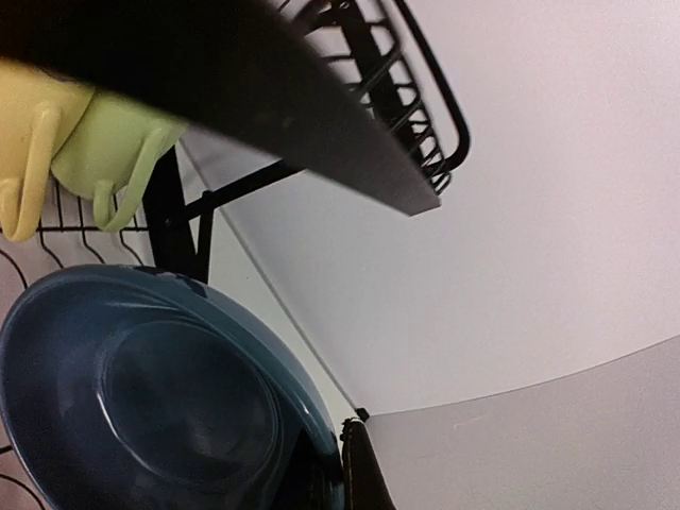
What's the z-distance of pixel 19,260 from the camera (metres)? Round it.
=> about 0.17 m
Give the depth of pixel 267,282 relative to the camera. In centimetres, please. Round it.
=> about 50 cm
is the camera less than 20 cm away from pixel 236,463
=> yes
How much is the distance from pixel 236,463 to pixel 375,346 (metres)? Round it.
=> about 0.45 m
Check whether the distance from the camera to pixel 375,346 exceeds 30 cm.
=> yes
